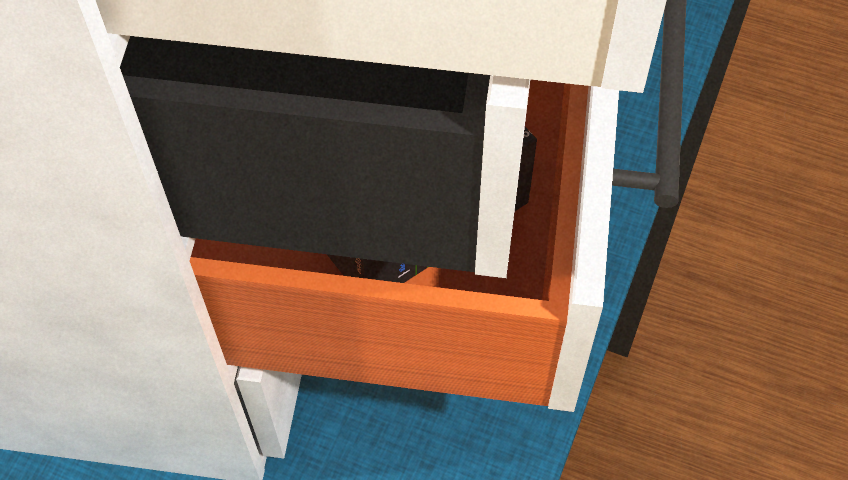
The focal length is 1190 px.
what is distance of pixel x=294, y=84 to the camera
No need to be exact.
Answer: It's roughly 50 centimeters from the lens.
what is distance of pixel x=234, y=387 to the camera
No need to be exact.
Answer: It's roughly 57 centimeters from the lens.
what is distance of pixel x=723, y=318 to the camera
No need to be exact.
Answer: It's roughly 168 centimeters from the lens.
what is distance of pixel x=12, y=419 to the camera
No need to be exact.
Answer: It's roughly 64 centimeters from the lens.
